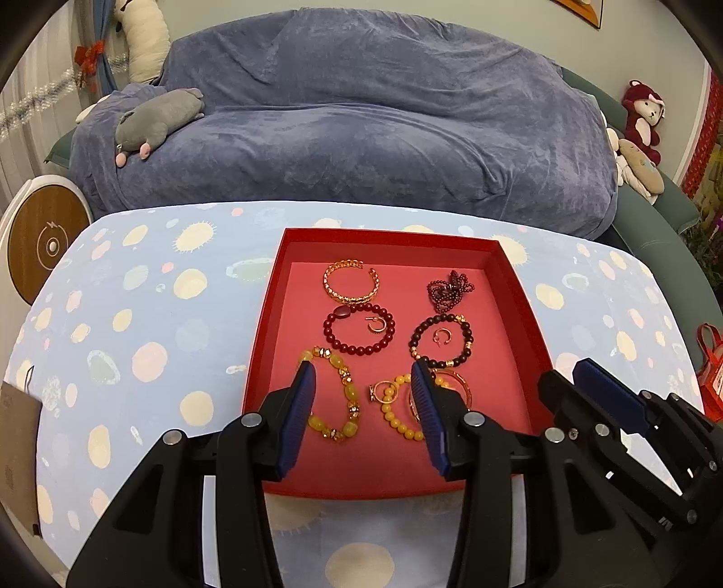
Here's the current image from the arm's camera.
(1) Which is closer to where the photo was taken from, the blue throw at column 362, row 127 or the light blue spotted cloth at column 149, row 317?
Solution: The light blue spotted cloth.
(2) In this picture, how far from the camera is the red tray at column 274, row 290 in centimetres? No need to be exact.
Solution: 24 cm.
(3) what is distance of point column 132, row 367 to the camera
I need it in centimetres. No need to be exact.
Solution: 21 cm.
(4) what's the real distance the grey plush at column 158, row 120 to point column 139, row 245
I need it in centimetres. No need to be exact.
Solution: 74 cm.
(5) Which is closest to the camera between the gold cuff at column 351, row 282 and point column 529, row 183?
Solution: The gold cuff at column 351, row 282.
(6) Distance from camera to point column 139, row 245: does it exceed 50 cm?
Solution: No.
